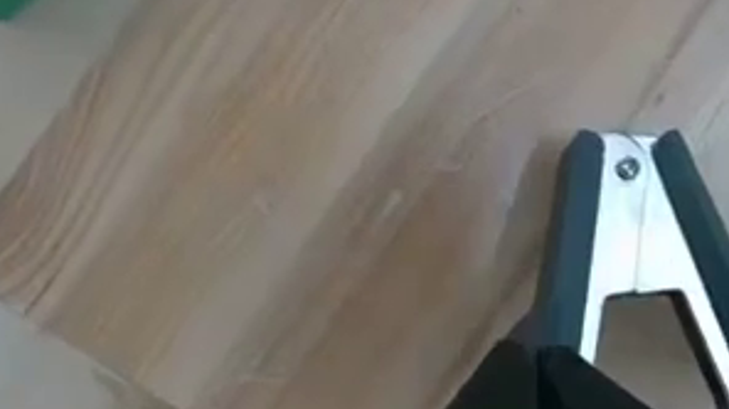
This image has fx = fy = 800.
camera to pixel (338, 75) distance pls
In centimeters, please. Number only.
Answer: 13.5
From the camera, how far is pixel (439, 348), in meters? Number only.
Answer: 0.138
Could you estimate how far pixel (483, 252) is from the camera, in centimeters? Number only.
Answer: 13.7
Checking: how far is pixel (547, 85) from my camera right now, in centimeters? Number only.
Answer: 13.7
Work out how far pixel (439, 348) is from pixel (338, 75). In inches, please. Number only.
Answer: 1.9
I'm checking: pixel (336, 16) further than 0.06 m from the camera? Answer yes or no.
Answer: yes
